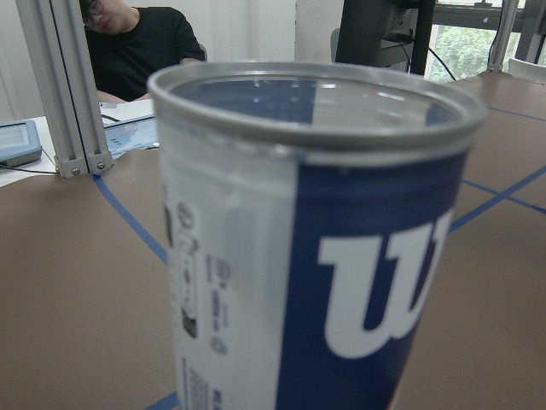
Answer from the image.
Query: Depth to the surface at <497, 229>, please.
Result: 437 mm.
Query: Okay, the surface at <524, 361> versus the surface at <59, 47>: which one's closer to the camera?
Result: The surface at <524, 361>.
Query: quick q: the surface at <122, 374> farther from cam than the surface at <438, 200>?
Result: Yes.
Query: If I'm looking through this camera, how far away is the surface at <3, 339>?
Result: 296 mm.
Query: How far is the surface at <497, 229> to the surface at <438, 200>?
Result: 334 mm.
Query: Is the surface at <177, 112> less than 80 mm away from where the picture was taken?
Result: No.
